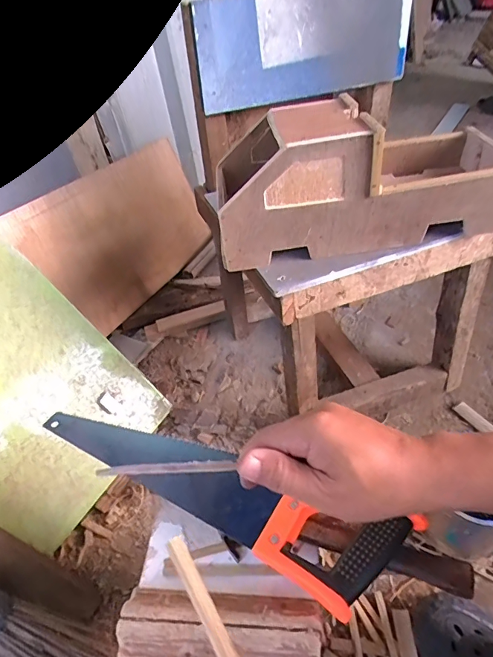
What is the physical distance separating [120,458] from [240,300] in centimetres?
55.0

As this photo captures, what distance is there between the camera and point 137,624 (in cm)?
38.0

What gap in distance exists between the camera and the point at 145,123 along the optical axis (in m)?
1.256

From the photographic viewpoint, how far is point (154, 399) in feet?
2.695

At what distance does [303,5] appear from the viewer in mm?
637

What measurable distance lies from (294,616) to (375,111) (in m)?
0.812

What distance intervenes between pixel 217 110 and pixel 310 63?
0.555 feet

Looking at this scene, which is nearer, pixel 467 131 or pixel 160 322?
pixel 467 131

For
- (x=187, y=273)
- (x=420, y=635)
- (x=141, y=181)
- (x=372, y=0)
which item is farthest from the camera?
(x=187, y=273)

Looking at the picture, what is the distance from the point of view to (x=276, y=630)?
366 mm

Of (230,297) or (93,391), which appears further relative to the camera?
(230,297)

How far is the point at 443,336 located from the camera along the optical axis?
81.8 centimetres

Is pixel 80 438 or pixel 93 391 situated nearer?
pixel 80 438

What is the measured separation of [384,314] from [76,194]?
774 mm

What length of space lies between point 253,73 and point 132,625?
0.738 meters

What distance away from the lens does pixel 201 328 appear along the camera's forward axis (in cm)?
108.8

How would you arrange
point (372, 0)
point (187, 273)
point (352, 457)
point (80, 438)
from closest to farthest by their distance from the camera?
point (352, 457), point (80, 438), point (372, 0), point (187, 273)

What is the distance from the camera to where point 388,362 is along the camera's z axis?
3.147ft

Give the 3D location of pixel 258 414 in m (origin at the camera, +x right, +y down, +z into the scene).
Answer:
(0.025, 0.180, 0.906)

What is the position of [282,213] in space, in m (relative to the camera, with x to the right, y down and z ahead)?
(0.046, -0.147, 0.554)

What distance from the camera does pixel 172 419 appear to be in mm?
904

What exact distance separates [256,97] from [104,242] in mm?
535

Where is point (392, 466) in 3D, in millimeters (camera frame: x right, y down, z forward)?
(90, 85, 265)
